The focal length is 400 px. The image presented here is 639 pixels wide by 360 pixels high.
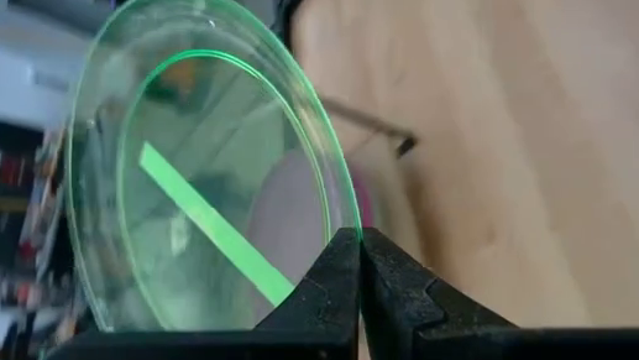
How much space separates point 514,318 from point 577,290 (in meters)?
0.05

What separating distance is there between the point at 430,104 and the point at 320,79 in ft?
0.78

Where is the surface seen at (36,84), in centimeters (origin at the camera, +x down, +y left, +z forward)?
(-110.8, 329.1, 466.6)

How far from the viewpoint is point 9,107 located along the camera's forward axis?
4509 millimetres

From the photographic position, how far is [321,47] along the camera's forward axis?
631mm

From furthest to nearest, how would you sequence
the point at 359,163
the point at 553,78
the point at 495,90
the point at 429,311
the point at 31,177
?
the point at 31,177 > the point at 359,163 > the point at 495,90 > the point at 553,78 > the point at 429,311

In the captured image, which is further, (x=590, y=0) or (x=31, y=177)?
(x=31, y=177)

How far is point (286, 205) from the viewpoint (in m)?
0.15

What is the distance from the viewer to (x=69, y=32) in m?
4.79

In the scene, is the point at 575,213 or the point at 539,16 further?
the point at 539,16

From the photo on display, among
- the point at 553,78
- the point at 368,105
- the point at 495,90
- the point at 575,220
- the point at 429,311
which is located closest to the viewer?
the point at 429,311

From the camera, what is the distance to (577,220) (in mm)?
279

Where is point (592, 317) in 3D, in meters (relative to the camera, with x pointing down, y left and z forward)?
(0.091, -0.180, 0.259)

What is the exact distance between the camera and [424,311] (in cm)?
6.2

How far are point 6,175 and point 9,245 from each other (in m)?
0.73

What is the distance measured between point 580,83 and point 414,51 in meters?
0.20

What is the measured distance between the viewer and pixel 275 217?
0.15m

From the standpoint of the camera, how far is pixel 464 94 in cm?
38.5

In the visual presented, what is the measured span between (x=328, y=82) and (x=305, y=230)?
0.48 meters

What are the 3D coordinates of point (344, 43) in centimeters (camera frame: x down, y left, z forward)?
(-19.9, -3.6, 58.2)

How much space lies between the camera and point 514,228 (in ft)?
1.03

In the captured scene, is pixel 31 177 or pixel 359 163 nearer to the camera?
pixel 359 163

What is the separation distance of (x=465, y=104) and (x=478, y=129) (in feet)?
0.11
